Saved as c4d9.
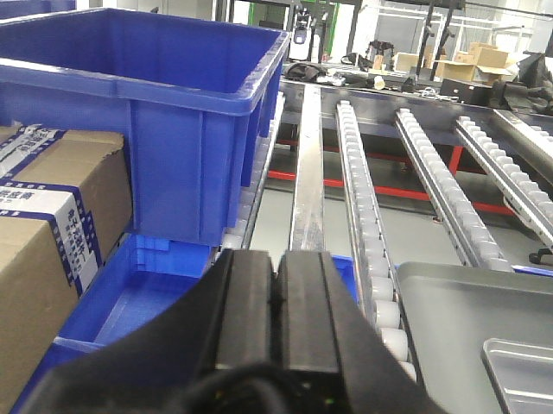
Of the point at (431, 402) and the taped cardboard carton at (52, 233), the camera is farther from the taped cardboard carton at (52, 233).
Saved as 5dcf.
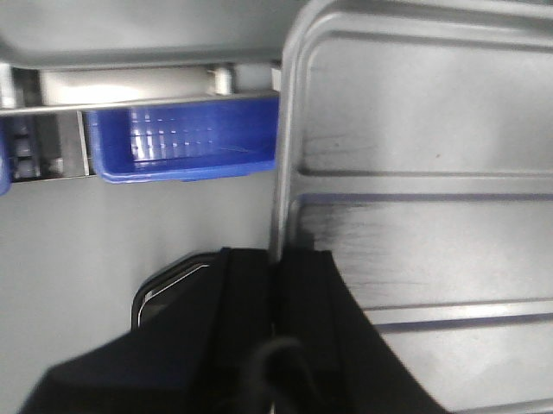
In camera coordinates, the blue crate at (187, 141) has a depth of 36.3 inches.
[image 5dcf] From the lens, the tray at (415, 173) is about 5.3 inches away.
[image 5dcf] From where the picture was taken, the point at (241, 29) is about 9.1 inches away.
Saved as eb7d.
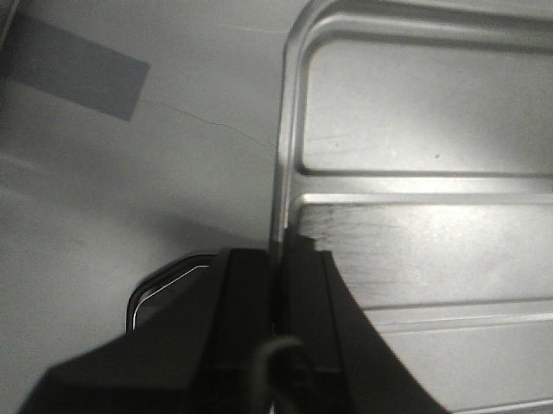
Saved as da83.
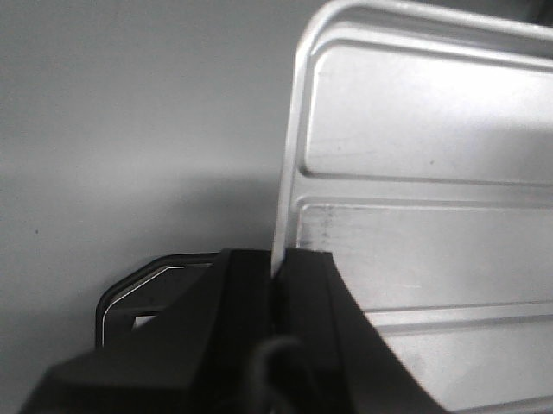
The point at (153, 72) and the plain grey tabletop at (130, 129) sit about 5.4 inches from each other.
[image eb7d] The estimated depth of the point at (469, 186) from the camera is 6.1 inches.
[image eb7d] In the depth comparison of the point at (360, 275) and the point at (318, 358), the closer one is the point at (318, 358).
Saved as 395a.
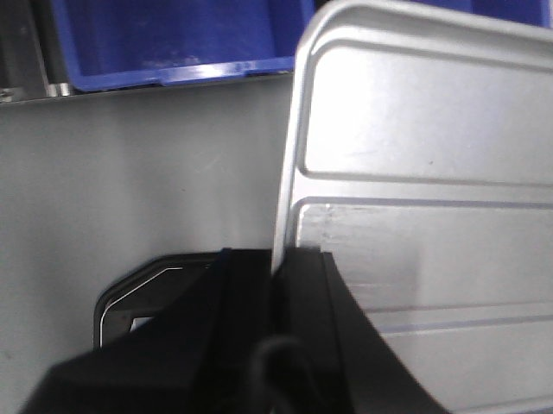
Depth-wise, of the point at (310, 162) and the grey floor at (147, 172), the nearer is the point at (310, 162).
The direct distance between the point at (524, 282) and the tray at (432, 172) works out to 2.9 inches.
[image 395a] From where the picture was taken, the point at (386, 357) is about 2.9 inches away.
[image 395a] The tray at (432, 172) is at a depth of 5.4 inches.
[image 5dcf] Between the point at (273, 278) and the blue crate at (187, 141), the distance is 33.3 inches.
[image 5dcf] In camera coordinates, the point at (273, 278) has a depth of 4.1 inches.
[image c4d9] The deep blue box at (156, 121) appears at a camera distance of 15.0 inches.
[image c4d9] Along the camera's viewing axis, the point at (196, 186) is 16.6 inches out.
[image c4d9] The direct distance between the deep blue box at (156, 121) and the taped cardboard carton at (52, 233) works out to 5.2 inches.
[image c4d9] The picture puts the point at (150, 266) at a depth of 47.2 inches.
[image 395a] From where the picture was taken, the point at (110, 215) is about 37.8 inches away.
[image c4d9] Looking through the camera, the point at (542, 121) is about 40.2 inches away.
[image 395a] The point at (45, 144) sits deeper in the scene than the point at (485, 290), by 30.6 inches.
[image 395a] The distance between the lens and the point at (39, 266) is 37.1 inches.
